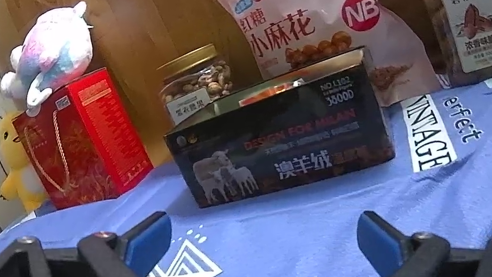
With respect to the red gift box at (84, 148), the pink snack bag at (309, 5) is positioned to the right in the frame.
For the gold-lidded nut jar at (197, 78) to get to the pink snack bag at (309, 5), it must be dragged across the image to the right.
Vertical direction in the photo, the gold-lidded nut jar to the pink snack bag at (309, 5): up.
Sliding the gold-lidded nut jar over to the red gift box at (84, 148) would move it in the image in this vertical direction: down.
